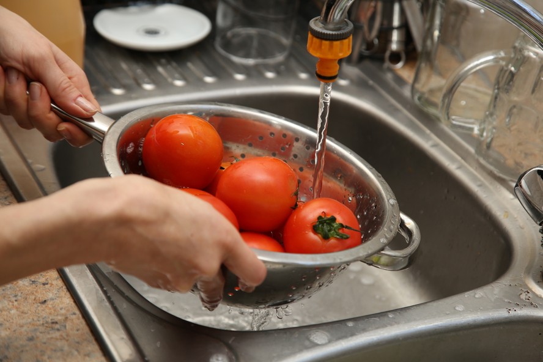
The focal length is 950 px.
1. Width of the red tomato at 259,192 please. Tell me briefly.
0.066m wide.
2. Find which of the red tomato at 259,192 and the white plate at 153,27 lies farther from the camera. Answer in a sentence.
The white plate sits farther back.
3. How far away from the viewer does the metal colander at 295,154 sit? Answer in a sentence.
The camera is 0.880m from the metal colander at 295,154.
